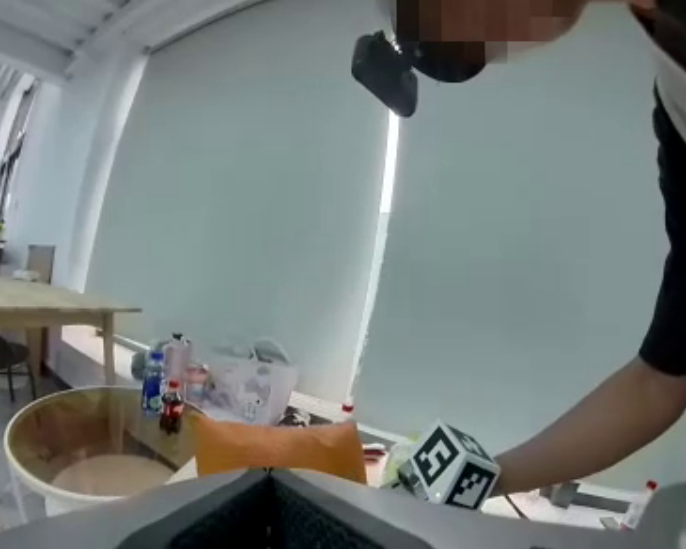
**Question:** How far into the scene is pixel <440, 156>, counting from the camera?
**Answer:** 97.9 centimetres or so.

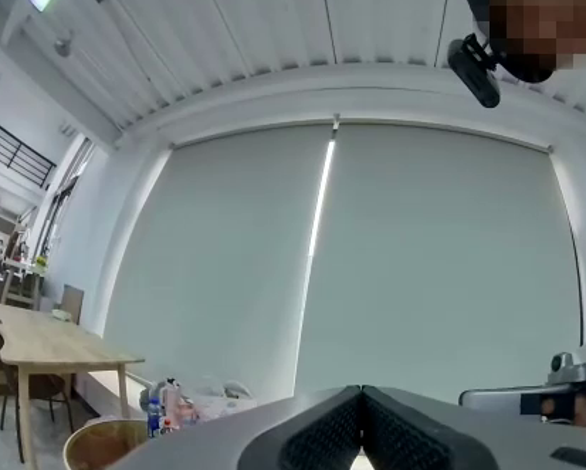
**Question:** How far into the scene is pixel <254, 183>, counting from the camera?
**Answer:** 159.1 centimetres or so.

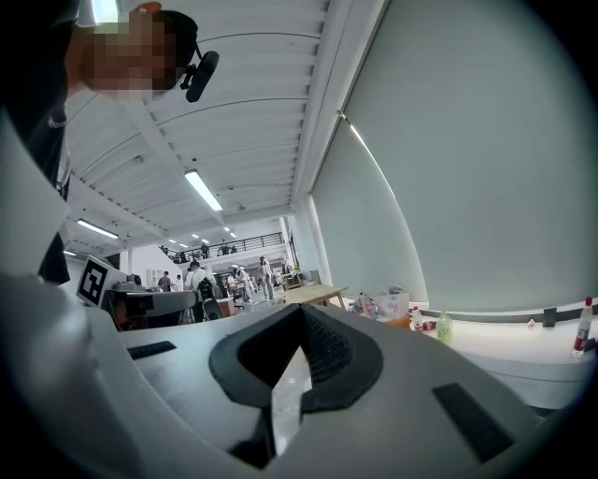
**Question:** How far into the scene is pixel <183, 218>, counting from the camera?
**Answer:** 303.8 centimetres or so.

